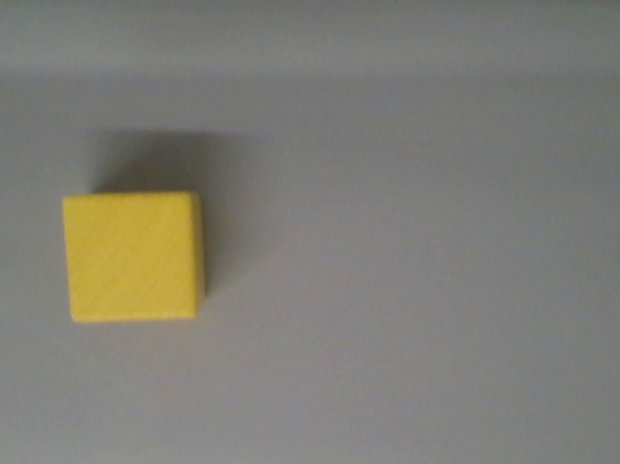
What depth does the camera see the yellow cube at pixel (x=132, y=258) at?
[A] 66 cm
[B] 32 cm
B
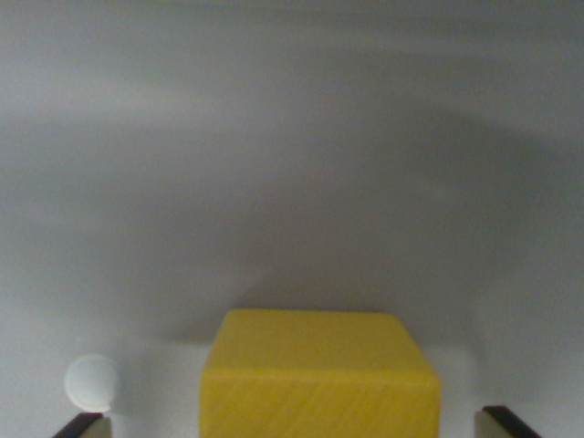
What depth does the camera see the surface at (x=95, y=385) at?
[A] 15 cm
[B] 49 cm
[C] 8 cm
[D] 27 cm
A
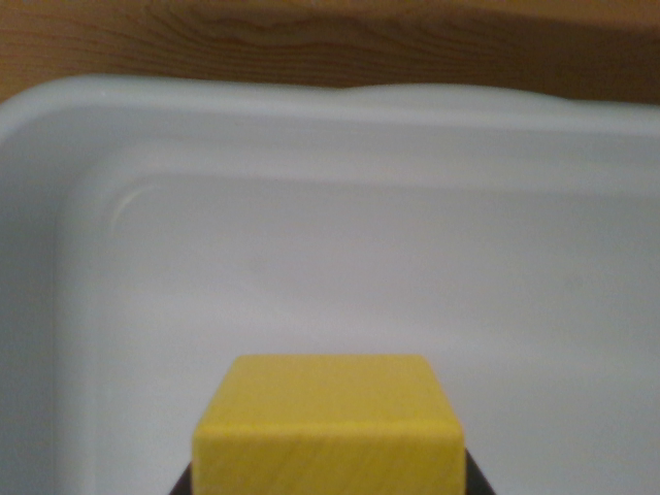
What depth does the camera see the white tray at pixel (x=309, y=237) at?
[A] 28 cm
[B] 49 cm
B
